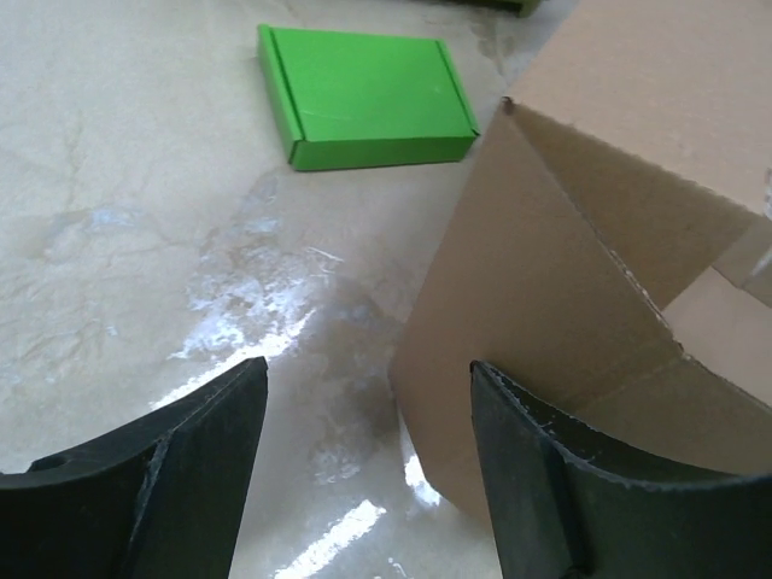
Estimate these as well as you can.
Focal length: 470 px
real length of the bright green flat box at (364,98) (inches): 5
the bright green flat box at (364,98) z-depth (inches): 11
